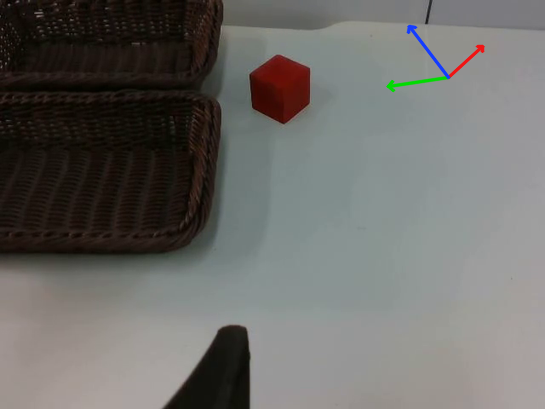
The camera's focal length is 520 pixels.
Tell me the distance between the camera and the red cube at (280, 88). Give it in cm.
55.9

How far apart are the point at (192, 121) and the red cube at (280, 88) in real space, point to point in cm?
10.3

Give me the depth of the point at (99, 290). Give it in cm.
45.7

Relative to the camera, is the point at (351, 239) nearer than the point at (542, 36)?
yes

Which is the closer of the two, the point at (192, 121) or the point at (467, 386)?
point at (467, 386)

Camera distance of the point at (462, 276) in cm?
45.4

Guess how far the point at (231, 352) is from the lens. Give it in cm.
10.0

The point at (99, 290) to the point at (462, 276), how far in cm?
31.7

